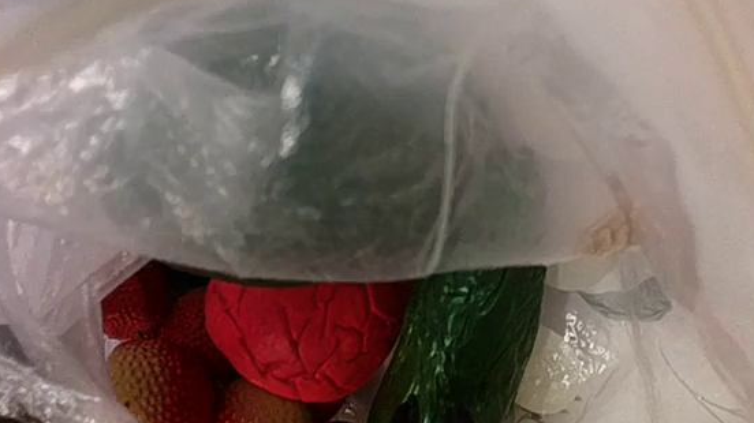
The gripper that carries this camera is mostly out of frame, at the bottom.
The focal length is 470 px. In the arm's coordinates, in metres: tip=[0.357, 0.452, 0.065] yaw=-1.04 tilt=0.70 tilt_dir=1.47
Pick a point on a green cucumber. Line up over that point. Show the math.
Green cucumber: pixel (463, 349)
Spot straight below the gripper: (473, 384)
Gap right in the image ≈ -0.002 m
Gap up in the image ≈ 0.010 m
Image right, in the arm's axes = (cos(yaw), sin(yaw)) = (cos(-1.04), sin(-1.04)) = (0.506, -0.862)
Image up, in the arm's axes = (-sin(yaw), cos(yaw)) = (0.862, 0.506)
Move = gap right × image right + gap up × image up = -0.002 × (0.506, -0.862) + 0.010 × (0.862, 0.506) = (0.008, 0.007) m
Target = tip + move = (0.357, 0.452) + (0.008, 0.007) = (0.365, 0.459) m
Distance to move = √(0.008² + 0.007²) = 0.011 m
Lined up before the move (within 0.02 m)? 0.011 < 0.02, so yes
